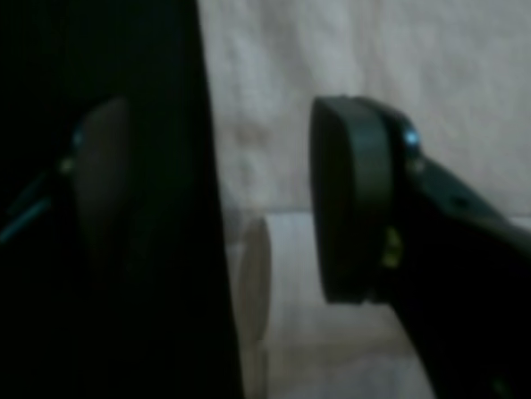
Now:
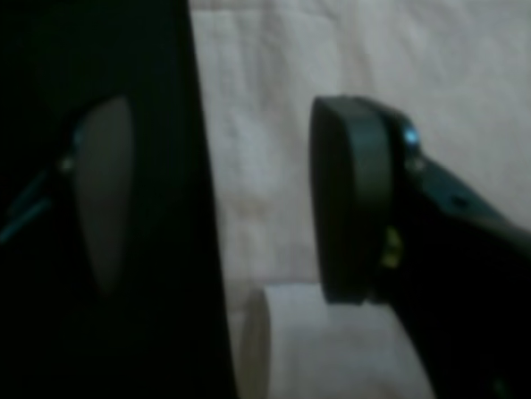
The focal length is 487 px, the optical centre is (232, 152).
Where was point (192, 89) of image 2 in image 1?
[189, 9]
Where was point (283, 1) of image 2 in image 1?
out of view
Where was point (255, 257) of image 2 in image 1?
[255, 185]
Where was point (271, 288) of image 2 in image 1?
[272, 217]
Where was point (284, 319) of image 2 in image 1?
[285, 248]
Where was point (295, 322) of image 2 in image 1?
[296, 251]
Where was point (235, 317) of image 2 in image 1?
[234, 248]
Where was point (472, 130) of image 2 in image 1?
[485, 55]
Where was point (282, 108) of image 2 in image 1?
[285, 29]
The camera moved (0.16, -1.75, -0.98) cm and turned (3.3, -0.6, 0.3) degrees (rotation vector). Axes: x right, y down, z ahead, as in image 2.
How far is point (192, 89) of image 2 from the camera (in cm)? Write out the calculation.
Match in image 1: (189, 9)
Lens distortion: small
Without the rotation = (189, 9) rotated by (-3.3, 0.6, -0.3) degrees = (194, 39)
Shift in y = 39 − 89 = -50 px
Pixels from centre = 39 − 152 = -113 px
Depth = (focal length × move down − pixels from centre × move ahead) ÷ shift = (487 × (-1.75) − (-113) × (-0.98)) ÷ (-50) = (-852.25 − 110.74) ÷ (-50) = -962.99 ÷ (-50) = 19.3 cm
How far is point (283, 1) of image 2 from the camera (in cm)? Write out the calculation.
Match in image 1: out of view, so can't triangulate
Estimated depth ≈ 19.4 cm
